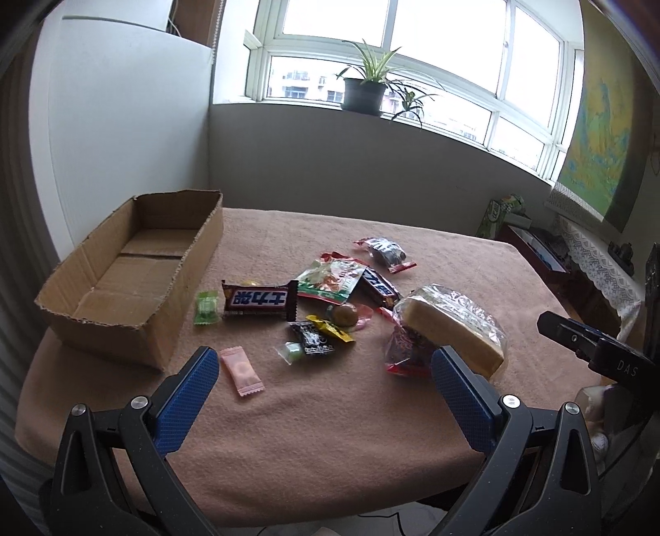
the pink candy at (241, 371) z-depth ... 19.2 centimetres.
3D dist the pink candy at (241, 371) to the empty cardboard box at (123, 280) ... 20.2 centimetres.
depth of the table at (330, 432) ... 16.4 centimetres.
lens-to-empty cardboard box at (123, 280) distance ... 24.3 centimetres.
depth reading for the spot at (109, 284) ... 23.3 centimetres.
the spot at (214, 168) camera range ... 75.0 centimetres.
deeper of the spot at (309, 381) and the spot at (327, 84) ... The spot at (327, 84).
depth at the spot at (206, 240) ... 27.0 centimetres.
